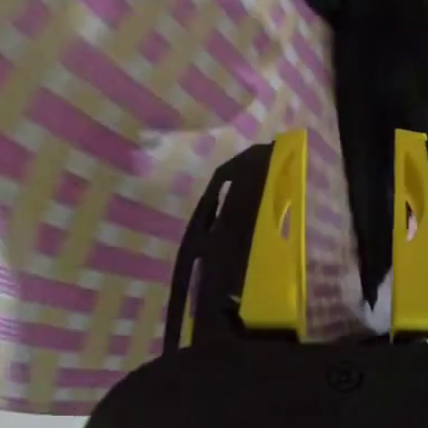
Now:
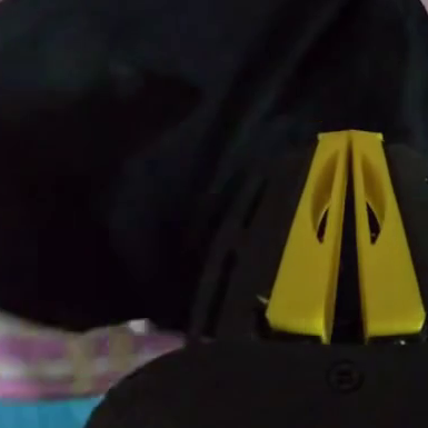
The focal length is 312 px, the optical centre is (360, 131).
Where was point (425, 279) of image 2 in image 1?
on the gripper
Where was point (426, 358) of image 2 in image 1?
on the gripper
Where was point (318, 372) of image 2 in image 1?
on the gripper
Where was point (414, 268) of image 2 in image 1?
on the gripper
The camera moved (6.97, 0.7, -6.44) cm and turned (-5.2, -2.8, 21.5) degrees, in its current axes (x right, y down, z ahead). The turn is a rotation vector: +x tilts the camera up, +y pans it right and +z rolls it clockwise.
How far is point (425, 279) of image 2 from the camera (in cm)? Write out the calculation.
In image 1: it moves with the camera, so can't triangulate
Estimated depth ≈ 7.0 cm
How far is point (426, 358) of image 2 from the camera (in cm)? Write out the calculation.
In image 1: it moves with the camera, so can't triangulate
Estimated depth ≈ 4.9 cm
